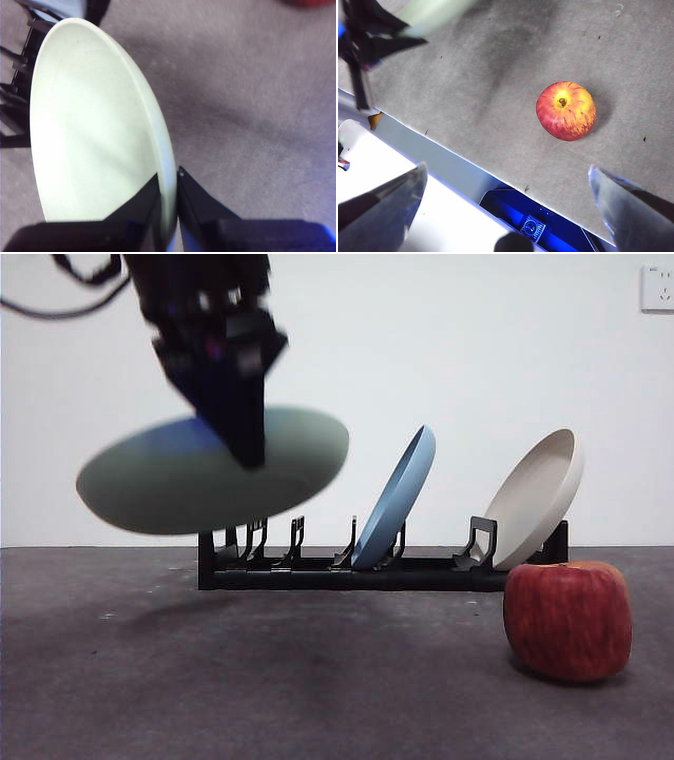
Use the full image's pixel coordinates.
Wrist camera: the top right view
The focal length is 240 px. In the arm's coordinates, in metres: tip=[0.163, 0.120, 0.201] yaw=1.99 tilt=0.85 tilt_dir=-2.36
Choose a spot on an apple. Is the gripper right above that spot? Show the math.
Apple: pixel (566, 110)
Where the gripper would land: (564, 203)
Offset right in the picture ≈ 0.020 m
Offset up in the picture ≈ 0.095 m
Picture right, in the arm's axes = (cos(yaw), sin(yaw)) = (cos(1.99), sin(1.99)) = (-0.407, 0.913)
Picture up, in the arm's axes = (-sin(yaw), cos(yaw)) = (-0.913, -0.407)
Move = offset right × picture right + offset up × picture up = 0.020 × (-0.407, 0.913) + 0.095 × (-0.913, -0.407) = (-0.095, -0.020) m
New position = tip + move = (0.163, 0.120) + (-0.095, -0.020) = (0.068, 0.100) m
Distance to move = √((-0.095)² + (-0.020)²) = 0.097 m
Lined up (within 0.02 m)? 0.097 ≥ 0.02, so no
